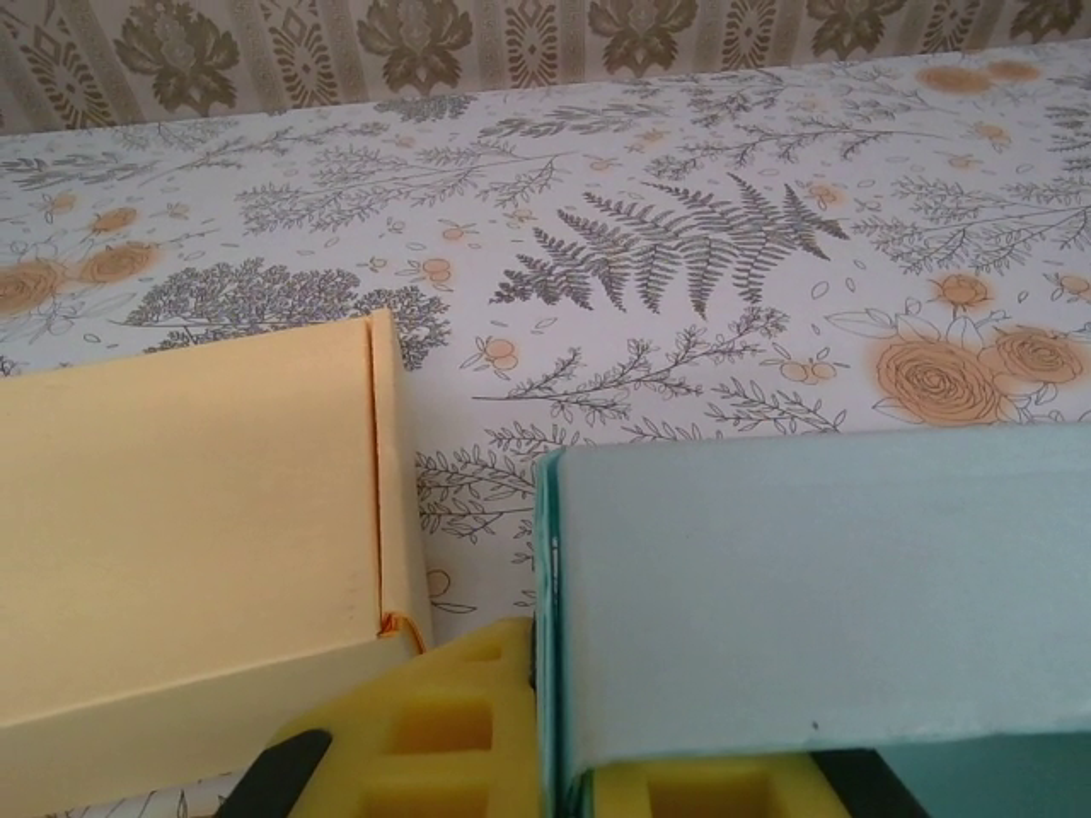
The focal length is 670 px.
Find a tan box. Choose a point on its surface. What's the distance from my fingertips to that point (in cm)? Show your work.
Where the fingertips would meet: at (564, 652), depth ≈ 9.4 cm
Tan box: at (213, 563), depth ≈ 14.0 cm
Forward = object depth − fingertip depth = 14.0 − 9.4 = 4.6 cm
Right of the fingertips ≈ -7.3 cm
Down from the fingertips ≈ -0.2 cm
Total distance = √(forward² + right² + down²) = √(4.6² + (-7.3)² + (-0.2)²) = 8.6 cm
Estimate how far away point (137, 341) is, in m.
0.253
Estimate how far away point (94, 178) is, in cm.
34.0
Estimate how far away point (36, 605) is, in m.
0.135
